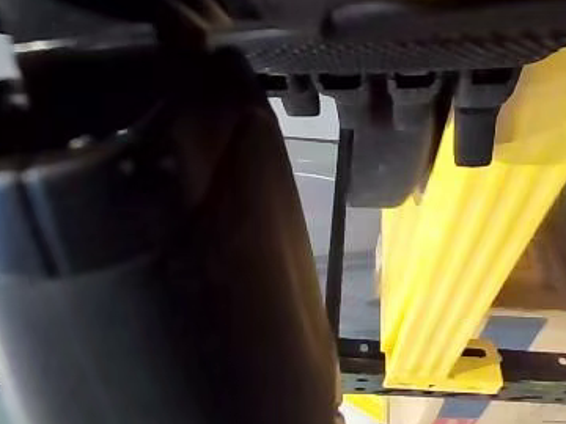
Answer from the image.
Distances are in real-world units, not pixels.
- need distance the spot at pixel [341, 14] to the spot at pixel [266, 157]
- 2.3cm.
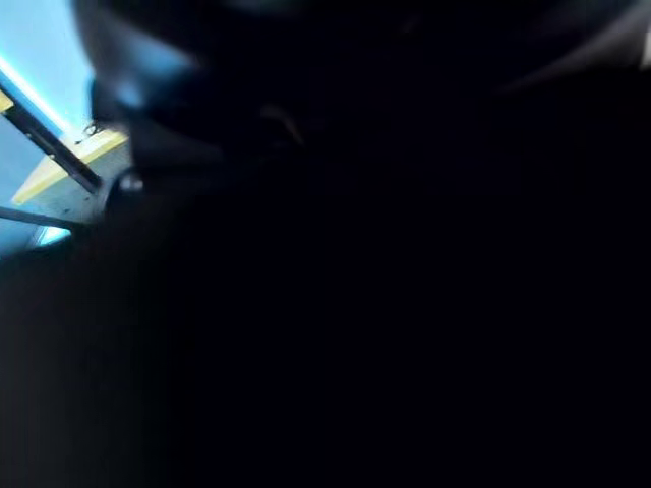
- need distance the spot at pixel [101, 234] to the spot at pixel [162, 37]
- 7.8cm.
